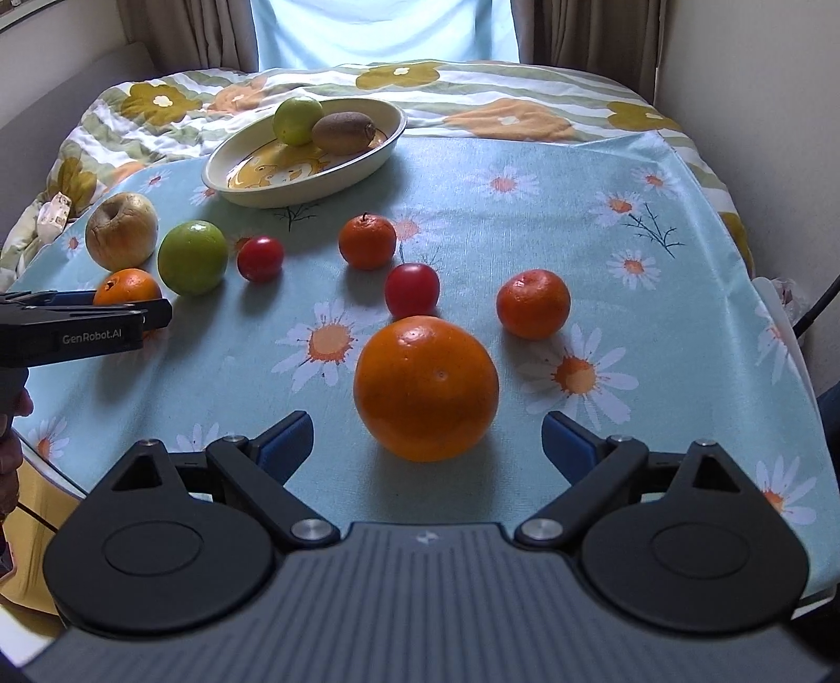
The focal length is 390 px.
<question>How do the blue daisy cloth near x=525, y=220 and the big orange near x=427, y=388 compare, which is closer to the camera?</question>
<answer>the big orange</answer>
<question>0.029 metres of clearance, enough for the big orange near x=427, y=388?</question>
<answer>no</answer>
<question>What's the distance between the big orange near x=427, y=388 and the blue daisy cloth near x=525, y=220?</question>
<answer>Roughly 194 millimetres.</answer>
